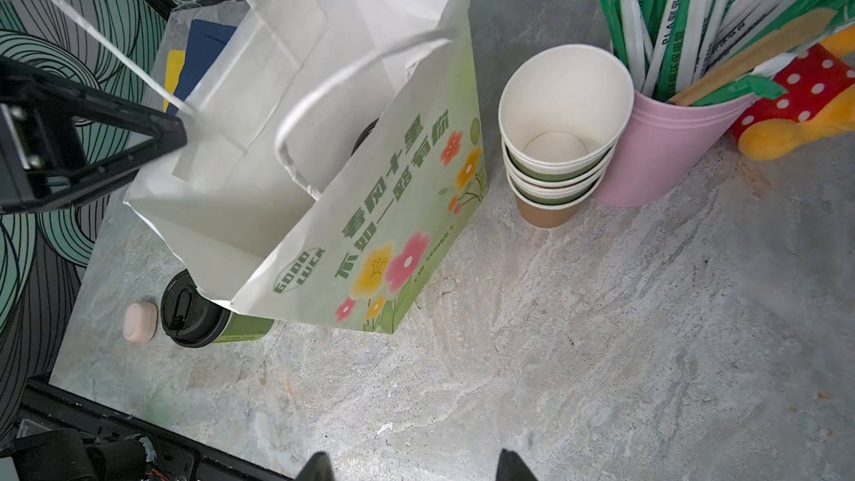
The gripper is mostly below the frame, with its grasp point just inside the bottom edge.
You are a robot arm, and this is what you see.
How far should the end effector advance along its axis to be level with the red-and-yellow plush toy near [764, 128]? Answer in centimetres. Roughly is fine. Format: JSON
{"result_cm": 26}
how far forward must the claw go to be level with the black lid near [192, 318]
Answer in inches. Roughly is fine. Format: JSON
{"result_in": 10}
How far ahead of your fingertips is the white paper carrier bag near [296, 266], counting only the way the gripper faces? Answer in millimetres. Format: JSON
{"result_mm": 104}
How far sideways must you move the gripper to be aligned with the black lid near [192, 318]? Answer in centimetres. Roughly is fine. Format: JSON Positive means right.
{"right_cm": -23}
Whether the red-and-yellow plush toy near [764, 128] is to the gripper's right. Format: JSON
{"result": true}
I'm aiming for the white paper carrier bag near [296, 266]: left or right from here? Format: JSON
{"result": "left"}
